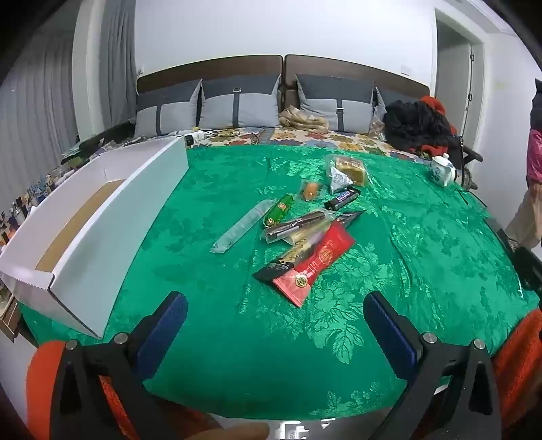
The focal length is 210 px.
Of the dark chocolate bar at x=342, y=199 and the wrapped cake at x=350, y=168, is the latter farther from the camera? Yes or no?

Yes.

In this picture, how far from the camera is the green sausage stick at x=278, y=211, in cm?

Approximately 33.6 cm.

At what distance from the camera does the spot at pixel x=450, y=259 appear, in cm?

Approximately 27.0 cm.

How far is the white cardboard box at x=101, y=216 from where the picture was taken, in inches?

Approximately 7.5 in.

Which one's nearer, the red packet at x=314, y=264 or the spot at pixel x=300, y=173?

The red packet at x=314, y=264.

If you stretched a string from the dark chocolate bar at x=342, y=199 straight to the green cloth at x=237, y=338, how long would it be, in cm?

Approximately 30.0 cm.

